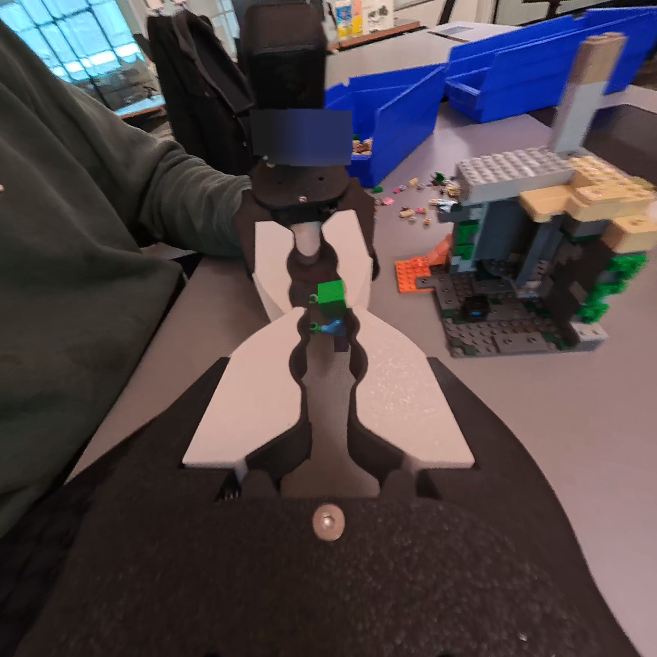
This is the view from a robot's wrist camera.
> Could you check if the blue bin @ x=398, y=120 is closer to the camera than 10 in?
Nope
> What is the depth value of point x=584, y=265?
7.2 in
> Guess how far point x=25, y=269 is from the lens.
8.2 in
> what is distance of point x=78, y=40 to the camera
178.0 in
> Point x=477, y=138 — depth?
19.6 in
> For my depth test, please say which of point x=115, y=79 and point x=249, y=570 is the farther object.
Point x=115, y=79
